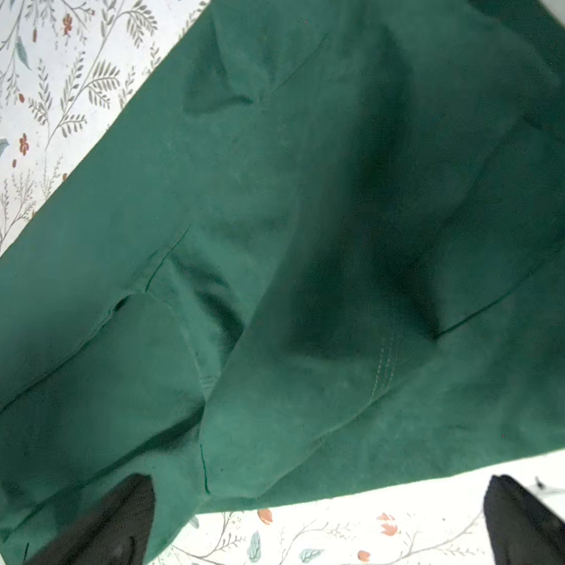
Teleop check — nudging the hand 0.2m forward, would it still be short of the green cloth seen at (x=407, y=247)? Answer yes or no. no
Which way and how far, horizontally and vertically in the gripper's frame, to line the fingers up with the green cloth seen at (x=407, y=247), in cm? 3.8cm to the right, then 4.0cm up
